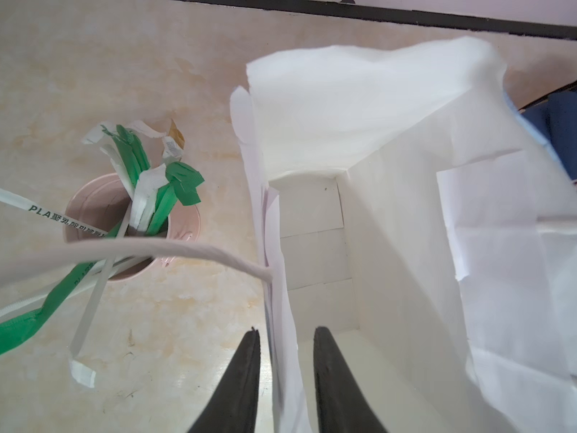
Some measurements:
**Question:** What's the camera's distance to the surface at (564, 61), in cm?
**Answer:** 41.0 centimeters

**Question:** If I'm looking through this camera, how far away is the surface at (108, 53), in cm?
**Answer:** 33.0 centimeters

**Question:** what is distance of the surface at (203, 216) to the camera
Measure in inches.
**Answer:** 13.4 inches

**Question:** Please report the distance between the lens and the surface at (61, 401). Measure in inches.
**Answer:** 12.5 inches

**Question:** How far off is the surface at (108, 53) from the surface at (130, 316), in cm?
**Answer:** 34.5 centimeters

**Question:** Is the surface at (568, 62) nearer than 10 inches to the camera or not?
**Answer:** no

